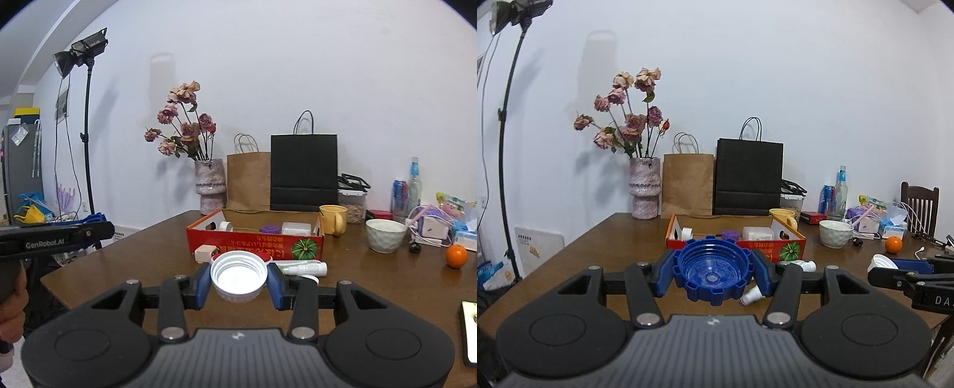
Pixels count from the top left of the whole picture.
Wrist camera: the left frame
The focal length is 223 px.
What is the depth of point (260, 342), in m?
0.053
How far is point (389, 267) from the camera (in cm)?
41.0
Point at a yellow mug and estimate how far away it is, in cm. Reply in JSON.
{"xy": [333, 219], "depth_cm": 63.6}
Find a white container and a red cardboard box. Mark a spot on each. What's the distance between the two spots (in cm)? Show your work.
White container: at (295, 228), depth ≈ 61.7 cm
Red cardboard box: at (253, 240), depth ≈ 49.3 cm
Difference across the image ≈ 13.1 cm
Depth difference = 61.7 - 49.3 = 12.4 cm
Total distance = √(difference across the image² + depth difference²) = √(13.1² + 12.4²) = 18.0 cm
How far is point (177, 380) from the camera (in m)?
0.038
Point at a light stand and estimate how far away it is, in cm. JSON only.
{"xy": [86, 120], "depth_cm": 85.3}
